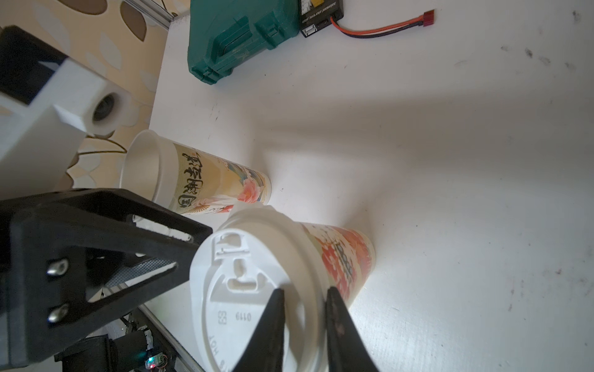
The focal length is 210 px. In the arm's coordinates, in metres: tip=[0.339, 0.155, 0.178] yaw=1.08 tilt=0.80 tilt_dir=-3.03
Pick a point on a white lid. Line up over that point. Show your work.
White lid: pixel (260, 254)
Spot straight below the gripper: (303, 300)
Error right in the picture: about -0.024 m
Error up in the picture: about 0.017 m
Picture right, in the arm's axes = (cos(yaw), sin(yaw)) = (cos(1.08), sin(1.08)) = (0.471, 0.882)
Picture up, in the arm's axes = (-sin(yaw), cos(yaw)) = (-0.882, 0.471)
Move = error right * picture right + error up * picture up = -0.024 * (0.471, 0.882) + 0.017 * (-0.882, 0.471) = (-0.026, -0.013) m
New position = tip + move = (0.339, 0.155) + (-0.026, -0.013) = (0.313, 0.142) m
Length of the move = sqrt((-0.026)^2 + (-0.013)^2) = 0.029 m
Lined up before moving (within 0.02 m)? 0.029 >= 0.02, so no
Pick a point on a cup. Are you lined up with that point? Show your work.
Cup: pixel (190, 181)
Spot straight below the gripper: (303, 300)
Error right in the picture: about -0.157 m
Error up in the picture: about 0.069 m
Picture right, in the arm's axes = (cos(yaw), sin(yaw)) = (cos(1.08), sin(1.08)) = (0.471, 0.882)
Picture up, in the arm's axes = (-sin(yaw), cos(yaw)) = (-0.882, 0.471)
Move = error right * picture right + error up * picture up = -0.157 * (0.471, 0.882) + 0.069 * (-0.882, 0.471) = (-0.135, -0.106) m
New position = tip + move = (0.339, 0.155) + (-0.135, -0.106) = (0.204, 0.049) m
Length of the move = sqrt((-0.135)^2 + (-0.106)^2) = 0.172 m
Lined up (within 0.02 m)? 0.172 >= 0.02, so no
